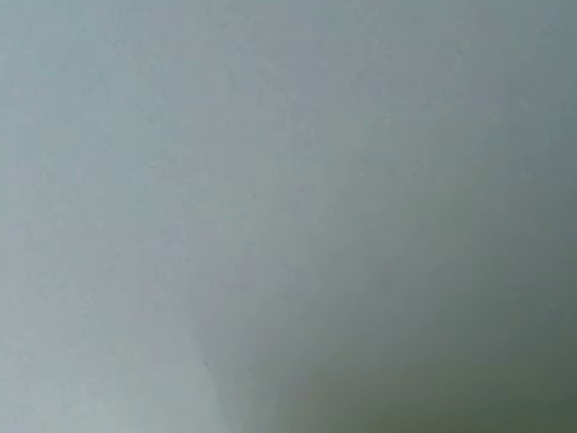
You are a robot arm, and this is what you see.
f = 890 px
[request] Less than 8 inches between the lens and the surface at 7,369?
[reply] yep
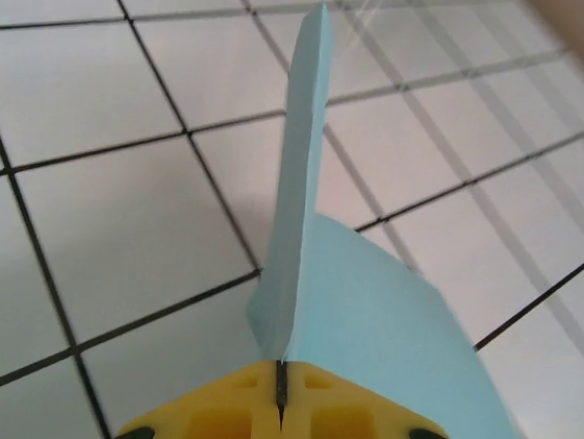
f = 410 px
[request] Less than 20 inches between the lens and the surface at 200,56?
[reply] yep
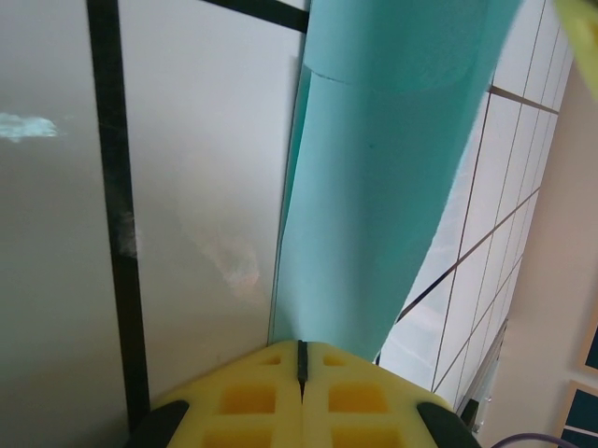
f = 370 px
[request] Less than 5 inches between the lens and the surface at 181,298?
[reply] yep
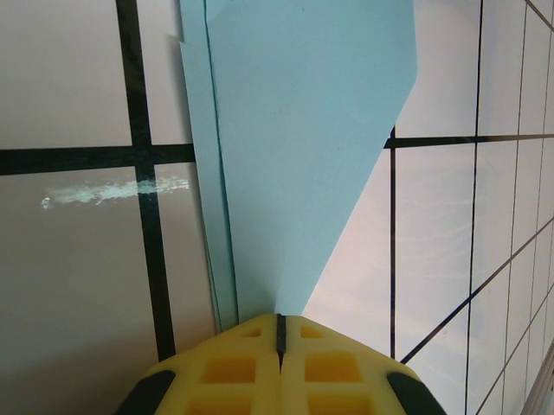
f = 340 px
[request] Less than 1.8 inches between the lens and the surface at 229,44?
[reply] nope
